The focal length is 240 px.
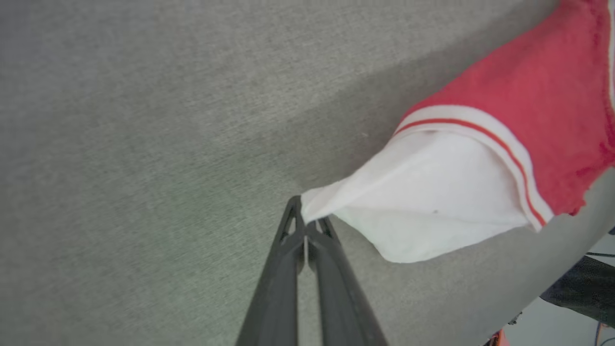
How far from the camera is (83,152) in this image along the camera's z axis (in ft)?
0.444

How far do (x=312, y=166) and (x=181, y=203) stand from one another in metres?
0.085

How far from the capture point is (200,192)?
149 mm

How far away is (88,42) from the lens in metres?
0.133

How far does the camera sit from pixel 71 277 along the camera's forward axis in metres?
0.139

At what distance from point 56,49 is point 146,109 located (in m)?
0.059

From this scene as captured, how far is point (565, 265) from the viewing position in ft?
0.847

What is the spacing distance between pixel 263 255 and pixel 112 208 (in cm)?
9.6

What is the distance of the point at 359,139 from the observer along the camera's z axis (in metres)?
0.167

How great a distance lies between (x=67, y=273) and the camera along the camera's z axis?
13.8cm

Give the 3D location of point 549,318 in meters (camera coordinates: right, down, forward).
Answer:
(0.307, 0.192, 0.275)

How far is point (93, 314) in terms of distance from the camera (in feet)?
0.467

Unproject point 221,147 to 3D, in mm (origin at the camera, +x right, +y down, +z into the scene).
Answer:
(-52, -11, 150)

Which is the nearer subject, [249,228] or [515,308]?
[249,228]

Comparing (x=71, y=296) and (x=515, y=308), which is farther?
(x=515, y=308)

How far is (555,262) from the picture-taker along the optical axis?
0.815 feet

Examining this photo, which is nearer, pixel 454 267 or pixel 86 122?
pixel 86 122

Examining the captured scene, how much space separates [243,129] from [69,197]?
4.27 inches

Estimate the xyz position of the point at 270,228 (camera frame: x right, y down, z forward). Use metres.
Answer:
(-0.023, 0.042, 0.159)

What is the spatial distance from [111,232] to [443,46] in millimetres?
262
